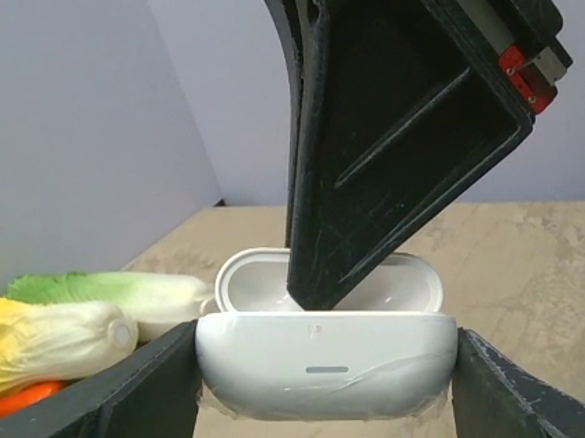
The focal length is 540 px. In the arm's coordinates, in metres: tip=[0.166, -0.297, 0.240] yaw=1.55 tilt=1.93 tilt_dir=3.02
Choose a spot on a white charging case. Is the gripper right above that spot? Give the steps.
White charging case: at (372, 357)
Where the gripper would land: below the image
Gap right in the image ≈ 0.013 m
Gap up in the image ≈ -0.017 m, ignoring height (the point only appears above the landing spot because of the viewpoint)
Image right, in the arm's axes = (cos(yaw), sin(yaw)) = (cos(1.55), sin(1.55)) = (0.021, 1.000)
Image up, in the arm's axes = (-sin(yaw), cos(yaw)) = (-1.000, 0.021)
Move = gap right × image right + gap up × image up = 0.013 × (0.021, 1.000) + (-0.017) × (-1.000, 0.021) = (0.017, 0.013) m
Target = tip + move = (0.166, -0.297) + (0.017, 0.013) = (0.183, -0.284) m
Distance to move = √(0.017² + 0.013²) = 0.021 m
Lined up (within 0.02 m)? 0.021 ≥ 0.02, so no
